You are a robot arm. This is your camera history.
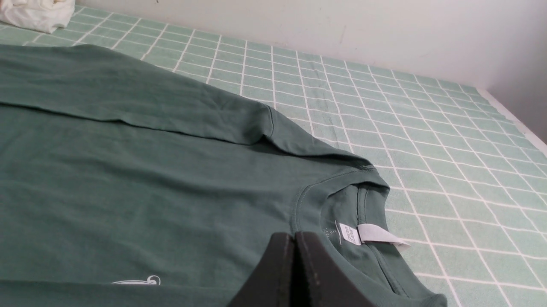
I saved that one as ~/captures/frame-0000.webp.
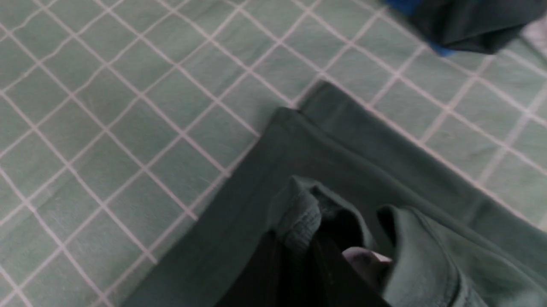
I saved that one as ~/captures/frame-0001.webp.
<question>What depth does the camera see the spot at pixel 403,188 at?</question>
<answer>27.6 cm from the camera.</answer>
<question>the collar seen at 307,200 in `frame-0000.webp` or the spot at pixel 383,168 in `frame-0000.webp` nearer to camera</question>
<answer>It's the collar seen at 307,200 in `frame-0000.webp`.</answer>
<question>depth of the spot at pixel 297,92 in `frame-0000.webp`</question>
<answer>Maybe 58.9 cm.</answer>
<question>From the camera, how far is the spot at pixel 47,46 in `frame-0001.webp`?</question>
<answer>The camera is 34.4 cm from the spot at pixel 47,46 in `frame-0001.webp`.</answer>
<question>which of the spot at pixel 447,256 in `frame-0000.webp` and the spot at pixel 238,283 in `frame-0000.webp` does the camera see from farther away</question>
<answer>The spot at pixel 447,256 in `frame-0000.webp` is the more distant one.</answer>
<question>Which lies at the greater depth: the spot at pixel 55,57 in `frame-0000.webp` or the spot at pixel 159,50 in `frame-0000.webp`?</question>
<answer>The spot at pixel 159,50 in `frame-0000.webp` is the more distant one.</answer>
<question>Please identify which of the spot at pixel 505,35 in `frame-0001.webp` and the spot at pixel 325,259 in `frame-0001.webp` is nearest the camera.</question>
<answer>Closer: the spot at pixel 325,259 in `frame-0001.webp`</answer>
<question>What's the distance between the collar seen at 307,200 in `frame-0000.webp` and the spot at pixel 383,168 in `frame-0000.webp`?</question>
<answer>I get 13.2 cm.</answer>
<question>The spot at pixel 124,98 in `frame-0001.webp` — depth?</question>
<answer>32.0 cm, roughly.</answer>
